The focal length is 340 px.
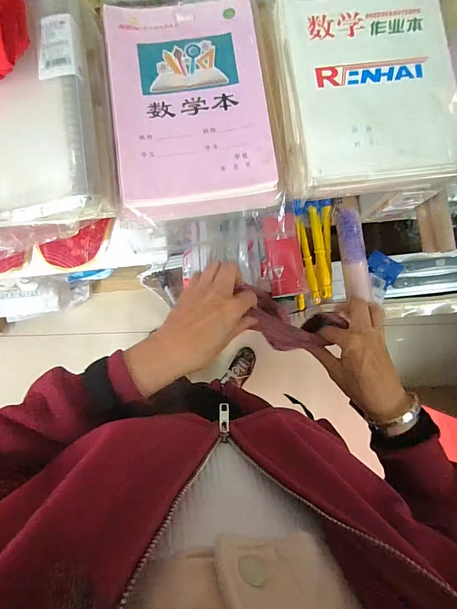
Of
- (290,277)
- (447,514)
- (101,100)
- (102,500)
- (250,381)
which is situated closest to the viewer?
(102,500)

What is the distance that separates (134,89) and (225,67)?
0.384ft

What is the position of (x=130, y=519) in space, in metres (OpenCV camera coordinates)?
(-0.052, 0.114, 0.185)

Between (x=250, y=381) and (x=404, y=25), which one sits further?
(x=250, y=381)

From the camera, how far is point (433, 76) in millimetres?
380

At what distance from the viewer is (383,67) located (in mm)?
380

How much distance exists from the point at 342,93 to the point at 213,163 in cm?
16.5

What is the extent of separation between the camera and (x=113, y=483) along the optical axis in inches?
8.01

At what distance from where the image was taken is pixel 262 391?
1.407 meters

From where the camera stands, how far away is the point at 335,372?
0.407 m

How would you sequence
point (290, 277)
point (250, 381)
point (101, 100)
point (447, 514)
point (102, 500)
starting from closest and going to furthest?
point (102, 500), point (447, 514), point (101, 100), point (290, 277), point (250, 381)

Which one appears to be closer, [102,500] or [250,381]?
[102,500]

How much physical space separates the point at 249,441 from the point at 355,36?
0.457 meters

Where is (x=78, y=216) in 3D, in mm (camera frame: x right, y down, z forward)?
(-166, -98, 370)

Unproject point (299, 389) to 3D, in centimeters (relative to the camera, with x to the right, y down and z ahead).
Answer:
(28.4, 34.1, 138.3)

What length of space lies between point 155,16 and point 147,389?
0.462m

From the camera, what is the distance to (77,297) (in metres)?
1.300

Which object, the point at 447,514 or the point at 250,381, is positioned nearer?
the point at 447,514

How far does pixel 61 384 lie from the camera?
1.028 ft

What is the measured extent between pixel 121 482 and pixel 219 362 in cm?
118.7

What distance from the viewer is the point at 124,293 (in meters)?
1.448

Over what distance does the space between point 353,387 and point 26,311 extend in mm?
797

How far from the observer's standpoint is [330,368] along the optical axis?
41.7 centimetres
